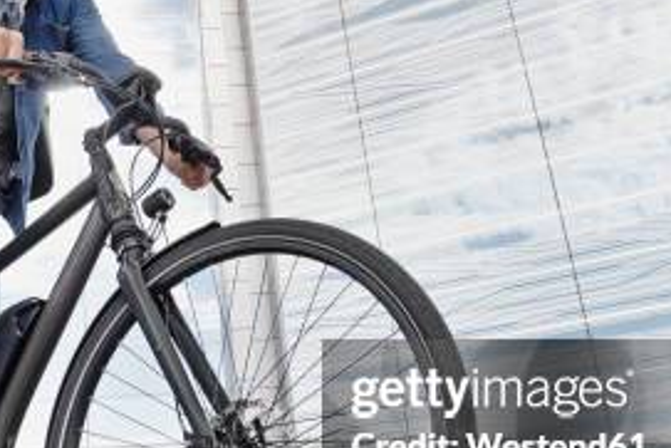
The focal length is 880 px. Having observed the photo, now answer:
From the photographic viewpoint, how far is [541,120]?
30.3 ft

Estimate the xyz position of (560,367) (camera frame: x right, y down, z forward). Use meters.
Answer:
(2.02, 1.32, 8.51)

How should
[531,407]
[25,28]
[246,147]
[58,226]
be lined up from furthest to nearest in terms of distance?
1. [246,147]
2. [531,407]
3. [25,28]
4. [58,226]

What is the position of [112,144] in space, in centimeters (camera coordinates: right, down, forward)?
(-41, -15, 159)

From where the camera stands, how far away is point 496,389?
8.57 meters

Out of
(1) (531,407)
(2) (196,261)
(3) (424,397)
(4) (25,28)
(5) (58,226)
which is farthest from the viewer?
(1) (531,407)

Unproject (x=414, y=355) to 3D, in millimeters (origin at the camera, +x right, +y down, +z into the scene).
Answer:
(100, 173, 1190)

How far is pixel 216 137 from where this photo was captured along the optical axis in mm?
10422

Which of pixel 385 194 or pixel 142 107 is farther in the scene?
pixel 385 194

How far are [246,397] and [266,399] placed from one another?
0.03m

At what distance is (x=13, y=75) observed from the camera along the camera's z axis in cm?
147

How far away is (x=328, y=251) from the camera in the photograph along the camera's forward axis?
1.28m

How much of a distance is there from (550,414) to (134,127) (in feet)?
26.3

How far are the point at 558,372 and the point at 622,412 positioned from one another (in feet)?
2.41

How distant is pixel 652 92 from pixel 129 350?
27.7ft

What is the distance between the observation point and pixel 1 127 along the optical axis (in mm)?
1785

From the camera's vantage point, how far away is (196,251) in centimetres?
137

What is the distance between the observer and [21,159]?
1.82 m

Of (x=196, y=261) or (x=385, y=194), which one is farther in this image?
(x=385, y=194)

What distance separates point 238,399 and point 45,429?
358 millimetres

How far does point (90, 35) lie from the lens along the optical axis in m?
1.94

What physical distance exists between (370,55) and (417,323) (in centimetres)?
896

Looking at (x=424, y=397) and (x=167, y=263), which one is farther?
(x=167, y=263)
